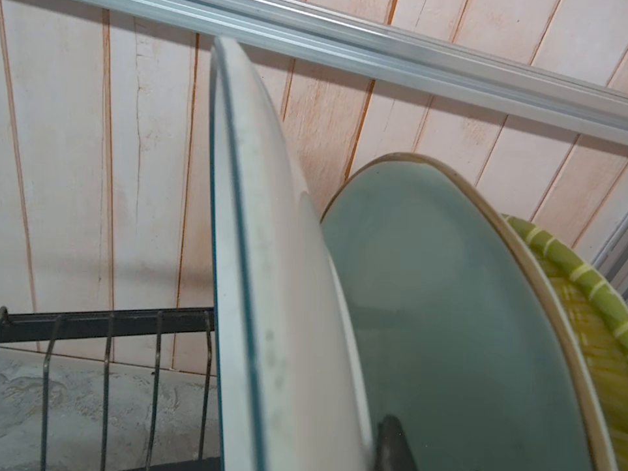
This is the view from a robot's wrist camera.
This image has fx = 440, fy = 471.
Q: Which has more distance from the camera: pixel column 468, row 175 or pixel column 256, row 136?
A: pixel column 468, row 175
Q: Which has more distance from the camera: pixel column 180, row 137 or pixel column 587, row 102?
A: pixel column 180, row 137
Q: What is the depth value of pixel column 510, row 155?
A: 37 centimeters
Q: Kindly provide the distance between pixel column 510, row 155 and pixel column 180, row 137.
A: 29 centimeters
